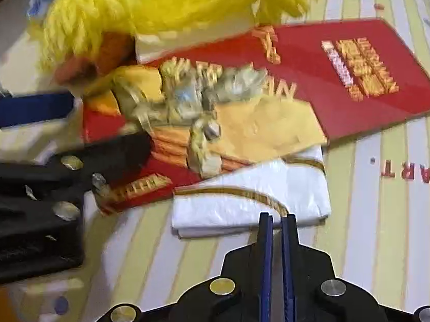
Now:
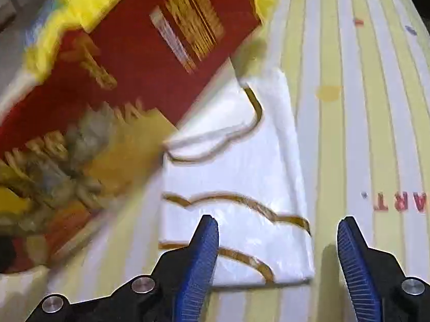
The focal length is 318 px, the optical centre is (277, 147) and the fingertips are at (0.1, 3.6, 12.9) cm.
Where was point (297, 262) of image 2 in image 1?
[312, 200]
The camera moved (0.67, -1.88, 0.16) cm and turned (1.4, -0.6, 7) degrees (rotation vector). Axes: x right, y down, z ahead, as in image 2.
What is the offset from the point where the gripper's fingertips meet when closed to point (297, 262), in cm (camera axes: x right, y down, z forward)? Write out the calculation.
In image 1: (312, 200)
Lens distortion: too large to triangulate
Depth by eye ≈ 12.9 cm
Right of the camera ≈ 0.8 cm
Down from the camera ≈ 4.9 cm
From the fingertips = (right, down, depth) - fingertips = (0.8, 4.9, 12.9) - (0.1, 3.6, 12.9) = (0.7, 1.3, 0.0) cm
Between the fingers? maybe
